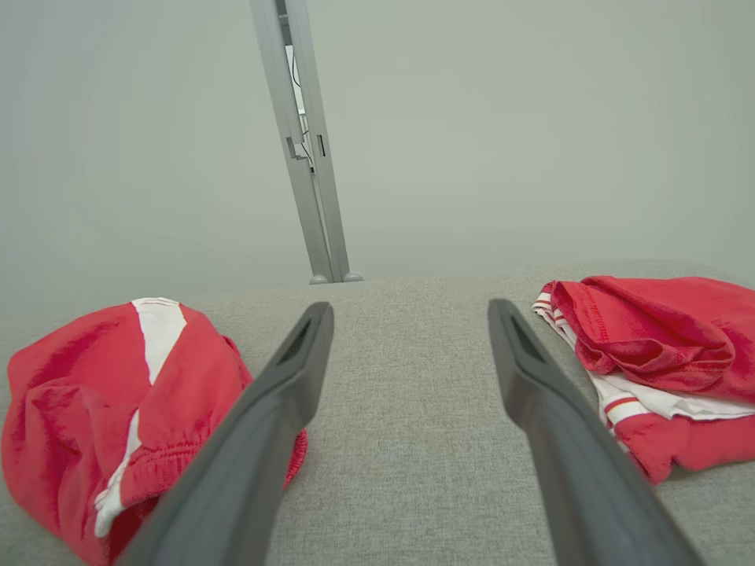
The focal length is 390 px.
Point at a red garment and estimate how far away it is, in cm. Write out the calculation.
Pixel: (132, 378)
Edge pixels: (25, 509), (181, 305)
Apparent size = √((181 - 25)² + (509 - 305)²) = 257 px
Physical size ≈ 19.4 cm
Distance = focal length · physical size / apparent size = 390 · 19.4 / 257 = 29.4 cm
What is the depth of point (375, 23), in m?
0.576
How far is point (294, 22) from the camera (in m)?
0.578
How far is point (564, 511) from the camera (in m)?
0.063
